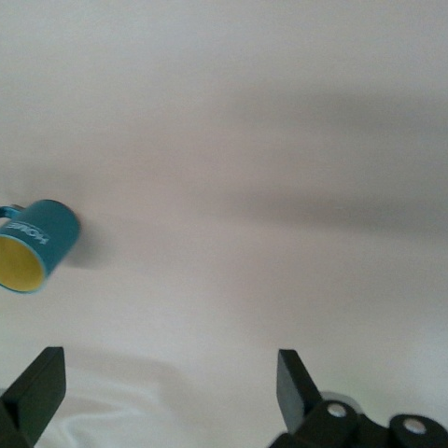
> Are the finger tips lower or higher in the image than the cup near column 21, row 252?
In the image, the finger tips appear lower than the cup near column 21, row 252.
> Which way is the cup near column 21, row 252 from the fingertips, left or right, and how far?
186 mm left, roughly.
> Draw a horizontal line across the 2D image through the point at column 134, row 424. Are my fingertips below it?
No.
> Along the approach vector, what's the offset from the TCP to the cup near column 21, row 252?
Around 244 mm forward.
